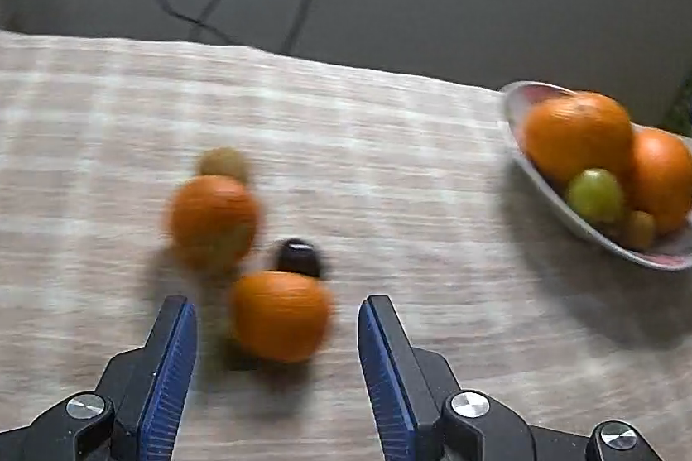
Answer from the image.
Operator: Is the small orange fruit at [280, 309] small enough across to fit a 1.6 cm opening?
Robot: no
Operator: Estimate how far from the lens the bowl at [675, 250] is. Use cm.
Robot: 24.8 cm
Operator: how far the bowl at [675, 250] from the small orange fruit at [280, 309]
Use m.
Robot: 0.263 m
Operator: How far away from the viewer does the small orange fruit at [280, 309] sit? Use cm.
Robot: 16.9 cm
